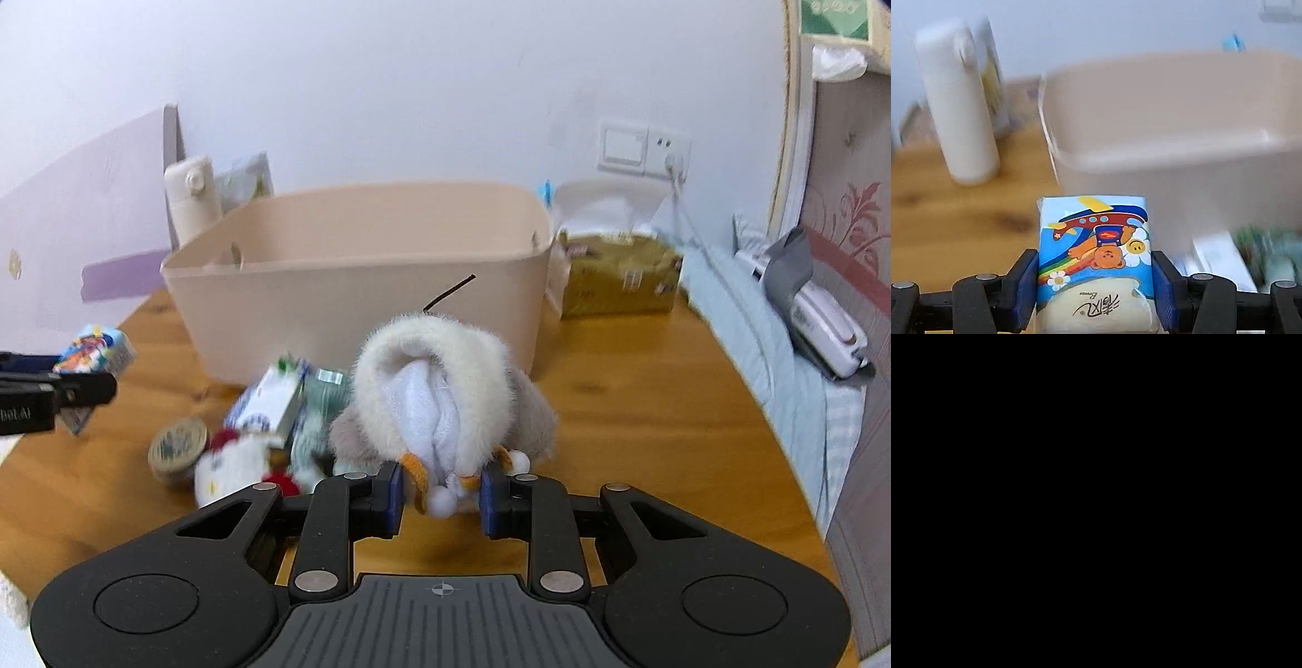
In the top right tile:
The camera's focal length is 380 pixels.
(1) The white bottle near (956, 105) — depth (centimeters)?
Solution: 37.1 cm
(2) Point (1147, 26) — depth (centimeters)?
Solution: 66.7 cm
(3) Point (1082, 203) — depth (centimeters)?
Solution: 14.8 cm
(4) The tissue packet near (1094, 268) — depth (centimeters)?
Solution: 12.9 cm
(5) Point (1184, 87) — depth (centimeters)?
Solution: 41.4 cm
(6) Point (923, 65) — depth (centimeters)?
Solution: 34.5 cm
